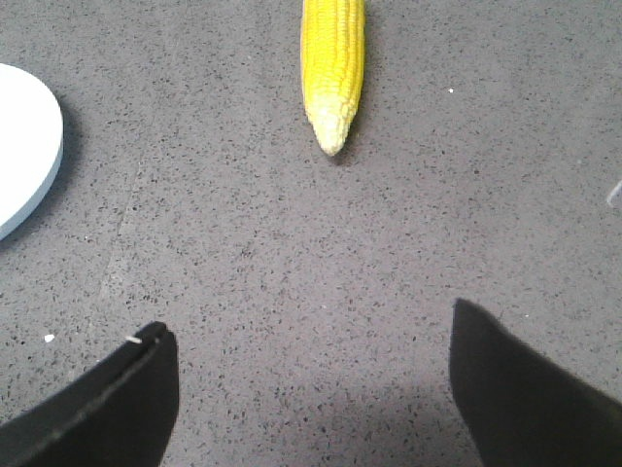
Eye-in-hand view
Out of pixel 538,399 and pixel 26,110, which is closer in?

pixel 538,399

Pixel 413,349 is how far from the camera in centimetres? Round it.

27

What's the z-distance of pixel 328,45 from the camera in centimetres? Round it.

34

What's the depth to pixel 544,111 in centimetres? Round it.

37

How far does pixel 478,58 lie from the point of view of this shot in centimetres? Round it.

40

